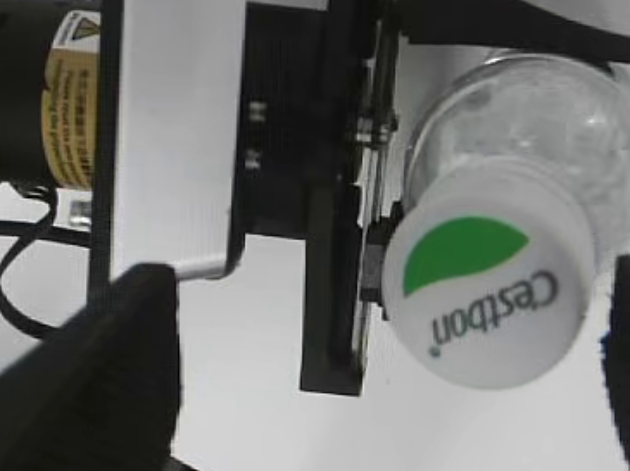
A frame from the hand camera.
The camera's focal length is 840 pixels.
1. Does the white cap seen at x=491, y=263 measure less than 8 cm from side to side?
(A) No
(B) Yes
B
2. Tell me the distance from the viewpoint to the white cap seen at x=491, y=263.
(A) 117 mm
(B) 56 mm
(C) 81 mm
A
